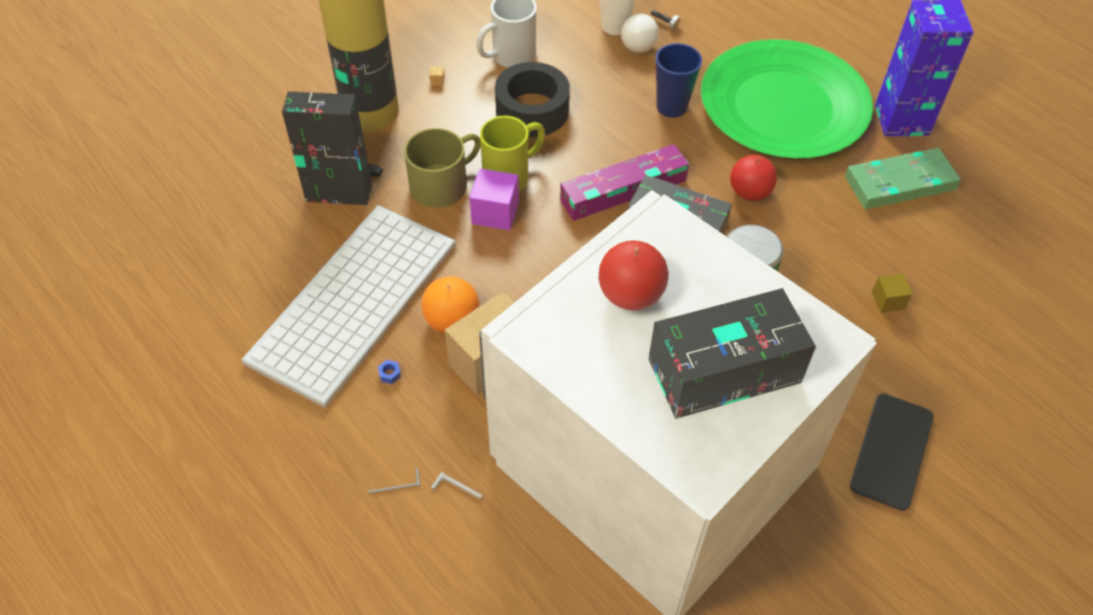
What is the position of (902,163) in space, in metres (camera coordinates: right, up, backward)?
(0.518, 0.210, -1.524)

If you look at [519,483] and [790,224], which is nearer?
[519,483]

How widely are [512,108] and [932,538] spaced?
2.694 ft

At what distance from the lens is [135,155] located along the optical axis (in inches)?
61.04

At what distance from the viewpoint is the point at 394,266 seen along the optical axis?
1.413m

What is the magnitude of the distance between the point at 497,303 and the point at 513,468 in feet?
0.683

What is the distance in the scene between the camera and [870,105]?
5.233 ft

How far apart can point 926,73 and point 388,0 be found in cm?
87.4

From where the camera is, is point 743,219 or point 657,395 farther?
point 743,219

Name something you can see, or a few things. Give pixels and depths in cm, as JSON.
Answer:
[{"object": "plate", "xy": [786, 98], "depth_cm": 162.9}]

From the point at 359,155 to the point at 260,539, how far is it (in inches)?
20.83

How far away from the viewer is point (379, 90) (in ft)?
5.015

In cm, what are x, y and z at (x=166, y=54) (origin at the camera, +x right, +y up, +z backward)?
(-61.1, 40.7, -168.1)

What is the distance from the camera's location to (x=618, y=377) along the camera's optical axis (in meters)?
1.018

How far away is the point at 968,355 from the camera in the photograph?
135.8 cm

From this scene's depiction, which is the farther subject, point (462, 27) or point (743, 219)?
point (462, 27)

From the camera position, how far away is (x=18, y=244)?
4.757 feet

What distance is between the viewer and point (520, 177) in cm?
149.4
